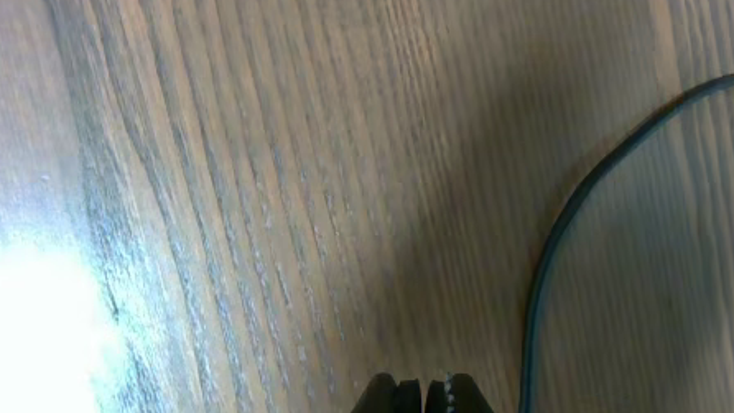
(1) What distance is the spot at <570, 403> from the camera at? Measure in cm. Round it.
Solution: 18
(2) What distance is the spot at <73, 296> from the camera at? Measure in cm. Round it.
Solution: 15
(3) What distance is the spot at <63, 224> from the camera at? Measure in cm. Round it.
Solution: 15
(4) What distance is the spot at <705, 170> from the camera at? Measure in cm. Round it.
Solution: 19
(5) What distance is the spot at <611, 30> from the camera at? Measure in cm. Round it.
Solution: 19
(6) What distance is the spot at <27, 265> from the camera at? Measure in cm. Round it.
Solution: 15
